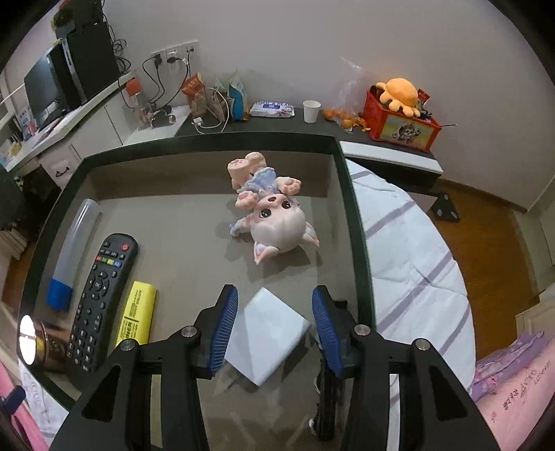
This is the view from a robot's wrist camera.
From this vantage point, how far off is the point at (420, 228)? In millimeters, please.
about 175 millimeters
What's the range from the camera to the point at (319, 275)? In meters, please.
about 0.15 meters
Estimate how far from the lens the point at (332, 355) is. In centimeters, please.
about 7 centimeters
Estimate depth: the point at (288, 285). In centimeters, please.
about 15 centimeters
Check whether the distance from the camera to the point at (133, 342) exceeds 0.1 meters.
no
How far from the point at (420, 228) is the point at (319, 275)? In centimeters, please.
about 12 centimeters
